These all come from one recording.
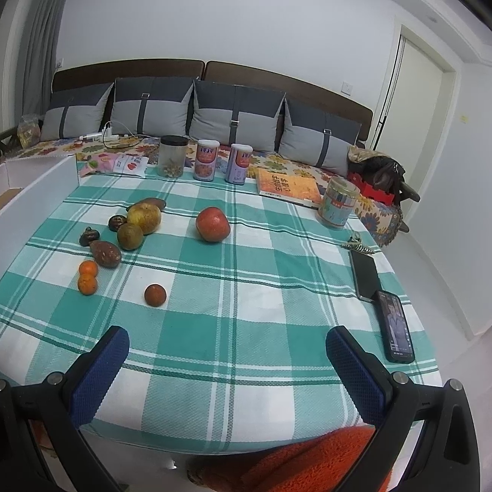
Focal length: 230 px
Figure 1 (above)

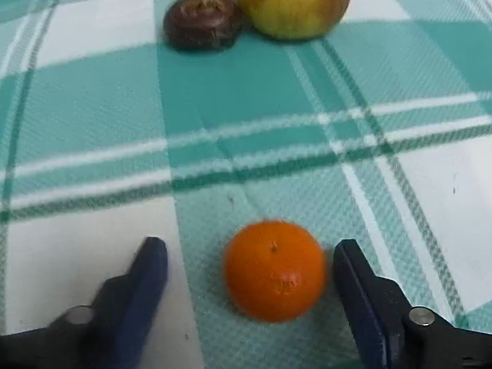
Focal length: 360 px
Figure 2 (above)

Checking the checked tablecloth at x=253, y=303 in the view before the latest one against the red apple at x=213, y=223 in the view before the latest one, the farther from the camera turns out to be the red apple.
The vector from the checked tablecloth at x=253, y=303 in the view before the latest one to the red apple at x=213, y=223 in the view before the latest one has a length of 159 millimeters.
